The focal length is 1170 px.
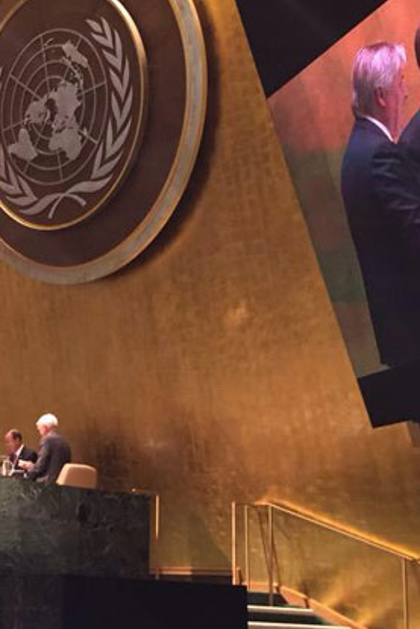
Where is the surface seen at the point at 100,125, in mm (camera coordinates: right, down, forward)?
(-1112, -1930, 11986)

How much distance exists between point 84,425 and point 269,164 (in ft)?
11.0

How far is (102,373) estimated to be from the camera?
11.9 m

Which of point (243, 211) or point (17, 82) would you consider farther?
point (17, 82)

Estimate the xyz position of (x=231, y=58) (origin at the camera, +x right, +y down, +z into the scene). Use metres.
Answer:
(0.20, -2.38, 10.95)

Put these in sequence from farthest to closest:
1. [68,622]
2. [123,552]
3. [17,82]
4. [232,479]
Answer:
1. [17,82]
2. [232,479]
3. [123,552]
4. [68,622]

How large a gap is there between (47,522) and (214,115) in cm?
442

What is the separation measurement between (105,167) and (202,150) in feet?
4.09

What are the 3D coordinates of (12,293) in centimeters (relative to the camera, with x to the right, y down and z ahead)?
(-214, -23, 1277)

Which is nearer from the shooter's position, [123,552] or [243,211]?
[123,552]

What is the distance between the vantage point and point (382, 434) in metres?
9.76

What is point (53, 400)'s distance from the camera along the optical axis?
1225 cm

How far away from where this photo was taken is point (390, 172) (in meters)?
8.58

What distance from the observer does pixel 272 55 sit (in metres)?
9.26

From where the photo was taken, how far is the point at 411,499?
958 centimetres

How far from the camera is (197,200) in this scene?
36.6 ft

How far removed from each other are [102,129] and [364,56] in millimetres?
4015

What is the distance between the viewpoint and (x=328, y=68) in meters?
8.92

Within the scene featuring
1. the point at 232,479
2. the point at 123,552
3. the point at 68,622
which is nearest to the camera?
the point at 68,622

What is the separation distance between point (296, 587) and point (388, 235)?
3418 millimetres

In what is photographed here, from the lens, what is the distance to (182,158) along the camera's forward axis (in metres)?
11.2

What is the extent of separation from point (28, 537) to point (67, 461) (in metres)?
1.14

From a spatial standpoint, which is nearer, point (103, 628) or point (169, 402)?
point (103, 628)
